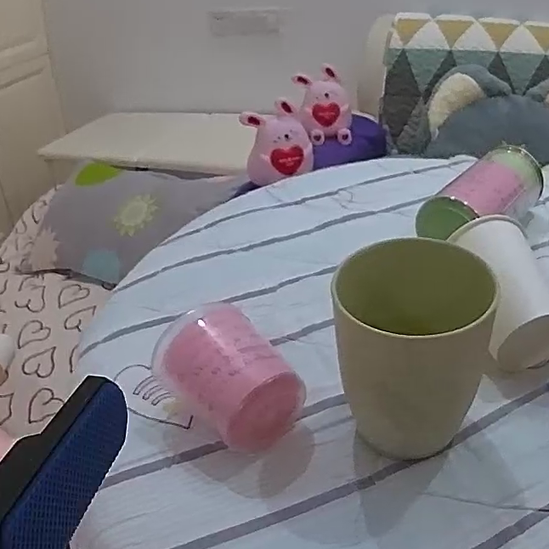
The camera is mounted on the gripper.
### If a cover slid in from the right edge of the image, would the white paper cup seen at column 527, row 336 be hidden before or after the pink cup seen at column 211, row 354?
before

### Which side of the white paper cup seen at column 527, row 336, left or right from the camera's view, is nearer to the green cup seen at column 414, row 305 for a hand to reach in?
left

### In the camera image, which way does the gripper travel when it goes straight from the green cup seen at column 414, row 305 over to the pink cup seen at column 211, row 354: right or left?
left

